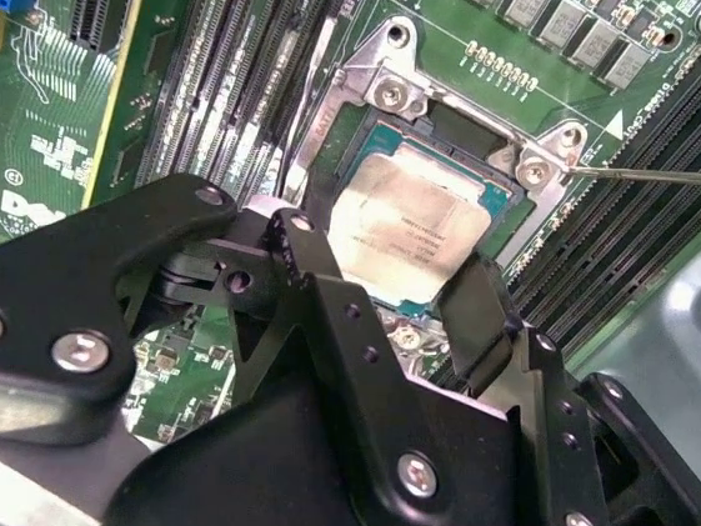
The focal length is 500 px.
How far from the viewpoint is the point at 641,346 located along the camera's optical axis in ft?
0.545

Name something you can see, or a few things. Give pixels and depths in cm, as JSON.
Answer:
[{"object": "socket", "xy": [355, 153], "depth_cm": 14.0}, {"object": "cpu", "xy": [399, 221], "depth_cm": 14.6}]

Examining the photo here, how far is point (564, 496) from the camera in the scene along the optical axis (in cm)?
7.4

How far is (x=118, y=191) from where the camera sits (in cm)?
13.4

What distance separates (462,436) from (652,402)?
10.5 cm

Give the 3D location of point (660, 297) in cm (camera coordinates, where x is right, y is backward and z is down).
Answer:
(10.7, -16.6, 1.2)

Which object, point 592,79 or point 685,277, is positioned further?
point 685,277

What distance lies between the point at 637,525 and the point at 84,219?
119 millimetres

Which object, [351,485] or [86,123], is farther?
[86,123]

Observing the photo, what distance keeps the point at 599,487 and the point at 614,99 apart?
0.338 ft

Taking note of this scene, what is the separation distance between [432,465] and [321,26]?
107 millimetres

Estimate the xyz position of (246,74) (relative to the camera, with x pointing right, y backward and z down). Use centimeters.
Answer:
(-2.7, -13.2, -5.0)

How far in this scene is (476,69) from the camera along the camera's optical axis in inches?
5.12

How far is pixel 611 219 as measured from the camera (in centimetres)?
15.1

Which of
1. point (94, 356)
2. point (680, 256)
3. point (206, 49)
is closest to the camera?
point (94, 356)

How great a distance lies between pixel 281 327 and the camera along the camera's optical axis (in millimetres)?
99

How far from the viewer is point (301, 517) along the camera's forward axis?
0.061 metres

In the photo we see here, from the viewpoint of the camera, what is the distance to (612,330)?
17.4cm
